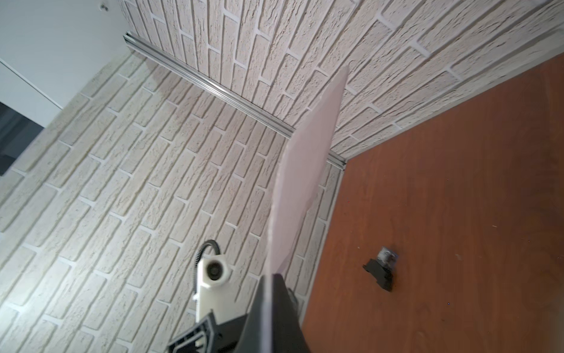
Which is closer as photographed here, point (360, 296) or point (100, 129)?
point (360, 296)

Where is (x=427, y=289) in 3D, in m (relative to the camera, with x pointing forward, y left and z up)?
(0.357, -0.244, -0.177)

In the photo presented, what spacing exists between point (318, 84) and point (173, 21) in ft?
1.556

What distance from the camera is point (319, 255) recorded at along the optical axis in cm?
78.1

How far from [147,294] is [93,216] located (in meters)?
0.264

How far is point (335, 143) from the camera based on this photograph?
32.19 inches

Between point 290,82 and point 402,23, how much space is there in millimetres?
315

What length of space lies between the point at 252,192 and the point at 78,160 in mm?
543

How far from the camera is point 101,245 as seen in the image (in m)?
0.552

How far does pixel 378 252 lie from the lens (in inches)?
19.00

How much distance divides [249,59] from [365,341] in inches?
28.68

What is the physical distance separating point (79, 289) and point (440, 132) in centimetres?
98.4

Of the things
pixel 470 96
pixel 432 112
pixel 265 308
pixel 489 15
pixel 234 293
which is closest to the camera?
pixel 265 308

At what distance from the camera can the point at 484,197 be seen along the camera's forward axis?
1.123 ft

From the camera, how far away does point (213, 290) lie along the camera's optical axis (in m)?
0.234

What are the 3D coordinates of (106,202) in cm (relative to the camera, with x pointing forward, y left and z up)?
(57.4, 52.8, -7.3)

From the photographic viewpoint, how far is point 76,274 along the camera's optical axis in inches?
20.50

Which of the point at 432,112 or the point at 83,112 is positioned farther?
the point at 83,112

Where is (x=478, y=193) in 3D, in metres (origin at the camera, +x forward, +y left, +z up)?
(0.351, -0.323, -0.026)

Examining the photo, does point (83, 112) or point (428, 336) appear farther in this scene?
point (83, 112)

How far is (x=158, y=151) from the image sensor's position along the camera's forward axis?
2.149 ft

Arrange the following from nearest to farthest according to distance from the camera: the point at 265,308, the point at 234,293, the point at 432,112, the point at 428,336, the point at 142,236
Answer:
the point at 265,308
the point at 428,336
the point at 432,112
the point at 142,236
the point at 234,293

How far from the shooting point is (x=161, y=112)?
27.06 inches
